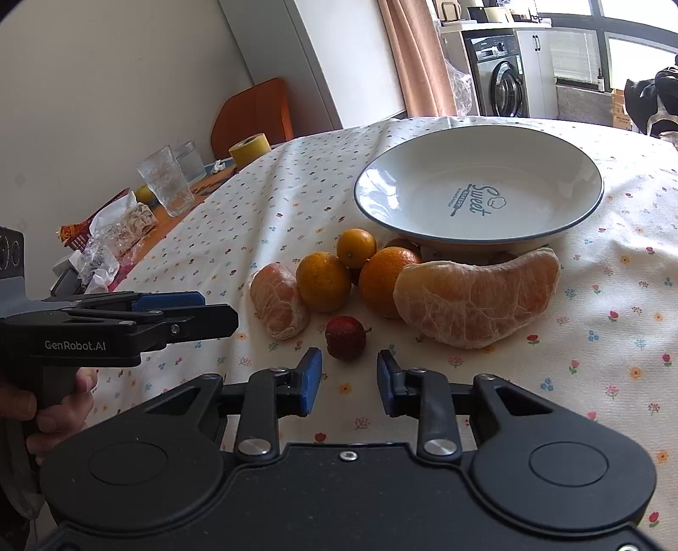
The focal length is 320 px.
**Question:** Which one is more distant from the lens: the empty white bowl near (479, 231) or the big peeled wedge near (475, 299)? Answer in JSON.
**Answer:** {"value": "empty white bowl"}

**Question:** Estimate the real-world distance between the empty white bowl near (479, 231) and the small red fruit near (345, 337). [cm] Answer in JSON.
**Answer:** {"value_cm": 12.7}

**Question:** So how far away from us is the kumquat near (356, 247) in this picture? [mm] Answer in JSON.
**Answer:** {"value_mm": 192}

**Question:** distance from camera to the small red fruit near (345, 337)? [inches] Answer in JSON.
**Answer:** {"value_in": 6.7}

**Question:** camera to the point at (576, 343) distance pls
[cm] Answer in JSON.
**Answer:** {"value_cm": 13.4}

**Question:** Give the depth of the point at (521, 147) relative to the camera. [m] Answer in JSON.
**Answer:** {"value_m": 0.254}

